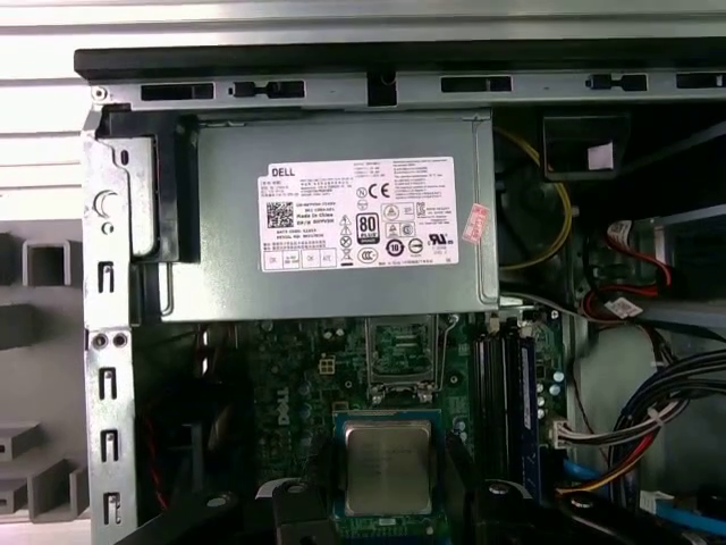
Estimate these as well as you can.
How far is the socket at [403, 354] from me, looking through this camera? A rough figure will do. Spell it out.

thirty-two centimetres

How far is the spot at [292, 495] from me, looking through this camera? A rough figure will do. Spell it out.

ten centimetres

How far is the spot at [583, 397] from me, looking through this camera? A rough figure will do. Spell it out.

thirty-three centimetres

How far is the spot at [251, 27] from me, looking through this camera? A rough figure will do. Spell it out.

thirty-three centimetres

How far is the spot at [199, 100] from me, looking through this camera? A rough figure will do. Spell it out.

seventeen centimetres

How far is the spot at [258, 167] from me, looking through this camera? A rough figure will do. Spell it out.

eighteen centimetres

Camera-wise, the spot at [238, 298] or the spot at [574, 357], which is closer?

the spot at [238, 298]

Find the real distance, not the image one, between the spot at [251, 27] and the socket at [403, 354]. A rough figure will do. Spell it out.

twenty-seven centimetres

